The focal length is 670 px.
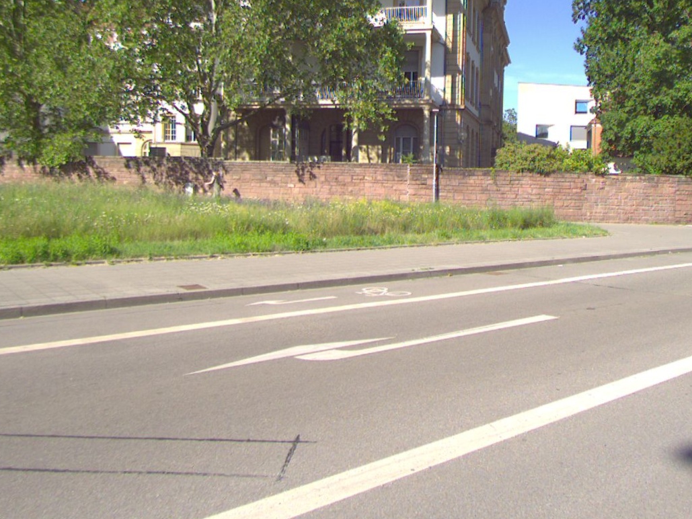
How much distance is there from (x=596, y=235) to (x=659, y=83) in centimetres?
1672

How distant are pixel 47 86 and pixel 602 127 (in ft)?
178

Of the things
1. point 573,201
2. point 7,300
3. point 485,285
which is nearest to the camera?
point 7,300

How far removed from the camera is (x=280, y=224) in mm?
16016

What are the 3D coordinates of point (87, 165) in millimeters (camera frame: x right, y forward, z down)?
(-13462, 35056, -4740)

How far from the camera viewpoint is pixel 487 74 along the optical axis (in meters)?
51.5

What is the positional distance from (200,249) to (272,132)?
3061 centimetres

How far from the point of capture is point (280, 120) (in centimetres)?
4224

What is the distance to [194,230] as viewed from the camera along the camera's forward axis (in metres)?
14.8

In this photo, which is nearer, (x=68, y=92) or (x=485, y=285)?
(x=485, y=285)

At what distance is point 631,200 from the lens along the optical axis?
3043 centimetres

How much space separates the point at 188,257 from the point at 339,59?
64.6 feet

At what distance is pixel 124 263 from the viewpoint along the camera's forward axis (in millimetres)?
11621

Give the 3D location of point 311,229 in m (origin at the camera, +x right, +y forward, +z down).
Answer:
(-0.85, 16.64, -0.73)

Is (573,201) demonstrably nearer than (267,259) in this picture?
No

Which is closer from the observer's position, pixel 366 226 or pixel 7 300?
pixel 7 300

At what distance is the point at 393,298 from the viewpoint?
9.75 metres

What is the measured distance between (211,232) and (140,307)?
6.06m

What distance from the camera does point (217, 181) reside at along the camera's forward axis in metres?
31.0

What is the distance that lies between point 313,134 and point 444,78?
934cm

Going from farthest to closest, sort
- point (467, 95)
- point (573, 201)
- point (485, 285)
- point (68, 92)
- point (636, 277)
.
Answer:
point (467, 95)
point (573, 201)
point (68, 92)
point (636, 277)
point (485, 285)

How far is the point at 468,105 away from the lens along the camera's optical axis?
42.4 meters

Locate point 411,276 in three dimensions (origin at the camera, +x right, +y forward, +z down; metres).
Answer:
(1.19, 12.18, 0.29)
